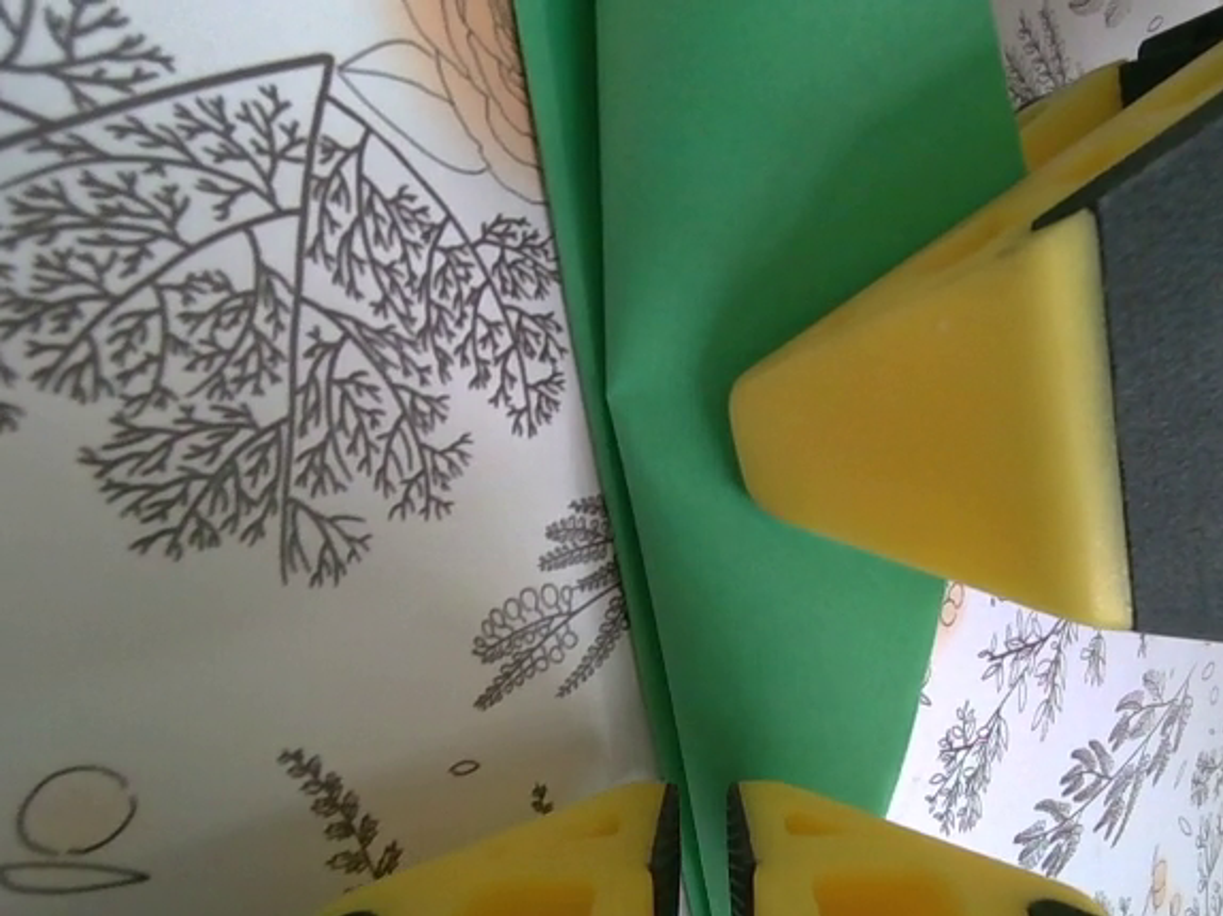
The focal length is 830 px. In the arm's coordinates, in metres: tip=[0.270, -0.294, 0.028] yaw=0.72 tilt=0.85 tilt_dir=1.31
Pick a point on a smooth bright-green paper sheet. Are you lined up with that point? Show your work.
Smooth bright-green paper sheet: pixel (755, 154)
Where the gripper would land if lowered vertically: (632, 787)
Gap right in the image ~ -0.005 m, after correcting for the viewing angle (in raw pixels, the point is right of the landing spot)
Gap up in the image ~ 0.069 m
Image right, in the arm's axes = (cos(yaw), sin(yaw)) = (cos(0.72), sin(0.72)) = (0.752, 0.659)
Image up, in the arm's axes = (-sin(yaw), cos(yaw)) = (-0.659, 0.752)
Move = gap right * image right + gap up * image up = -0.005 * (0.752, 0.659) + 0.069 * (-0.659, 0.752) = (-0.049, 0.049) m
Goal = tip + move = (0.270, -0.294) + (-0.049, 0.049) = (0.221, -0.245) m
Distance to move = sqrt((-0.049)**2 + 0.049**2) = 0.069 m
Lined up (within 0.02 m)? 0.069 >= 0.02, so no
